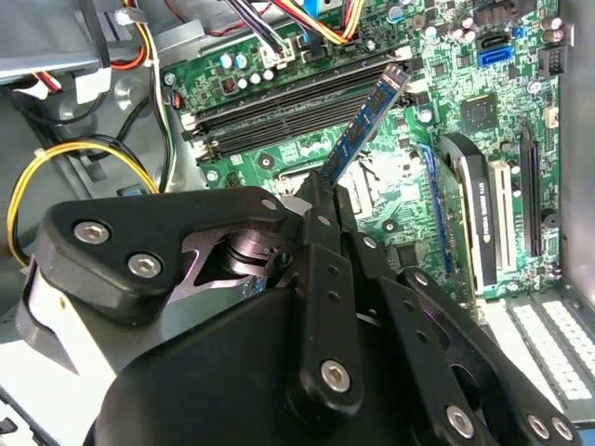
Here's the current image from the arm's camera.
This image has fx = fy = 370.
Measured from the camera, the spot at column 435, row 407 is 0.068 metres away.
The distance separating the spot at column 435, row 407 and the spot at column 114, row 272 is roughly 0.065 metres.
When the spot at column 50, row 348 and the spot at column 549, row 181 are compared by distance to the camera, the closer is the spot at column 50, row 348.
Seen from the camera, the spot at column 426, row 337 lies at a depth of 0.088 metres.
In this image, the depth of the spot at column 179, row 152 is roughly 0.282 metres.
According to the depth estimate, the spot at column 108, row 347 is 0.067 metres from the camera.
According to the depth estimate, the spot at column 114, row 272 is 0.069 metres from the camera.
